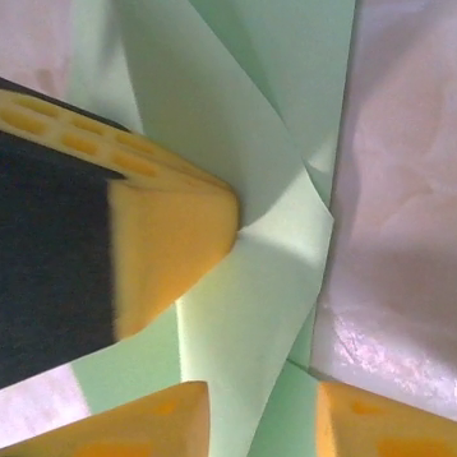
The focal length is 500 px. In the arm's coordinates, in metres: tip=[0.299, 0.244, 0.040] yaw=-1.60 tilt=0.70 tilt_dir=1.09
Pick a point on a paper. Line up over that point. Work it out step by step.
Paper: at (248, 290)
Spot straight below the gripper: (341, 351)
Offset right in the image ≈ -0.026 m
Offset up in the image ≈ 0.009 m
Image right, in the arm's axes = (cos(yaw), sin(yaw)) = (cos(-1.60), sin(-1.60)) = (-0.029, -1.000)
Image up, in the arm's axes = (-sin(yaw), cos(yaw)) = (1.000, -0.029)
Move = offset right · image right + offset up · image up = -0.026 · (-0.029, -1.000) + 0.009 · (1.000, -0.029) = (0.010, 0.026) m
New position = tip + move = (0.299, 0.244) + (0.010, 0.026) = (0.309, 0.270) m
Length of the move = √(0.010² + 0.026²) = 0.028 m
Lined up to begin with (within 0.02 m)? 0.028 ≥ 0.02, so no
